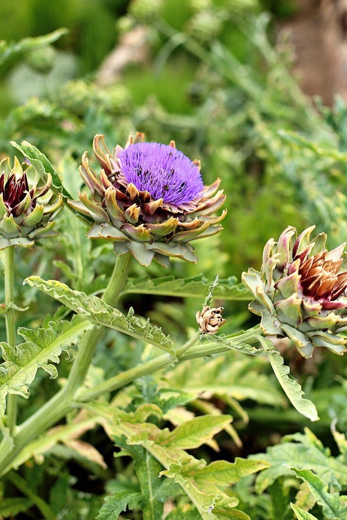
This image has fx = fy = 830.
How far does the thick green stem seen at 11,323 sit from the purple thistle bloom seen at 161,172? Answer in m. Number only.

0.178

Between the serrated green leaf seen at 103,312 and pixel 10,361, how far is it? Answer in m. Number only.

0.084

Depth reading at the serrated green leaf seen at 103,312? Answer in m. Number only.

0.612

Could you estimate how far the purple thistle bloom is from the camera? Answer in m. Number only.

0.658

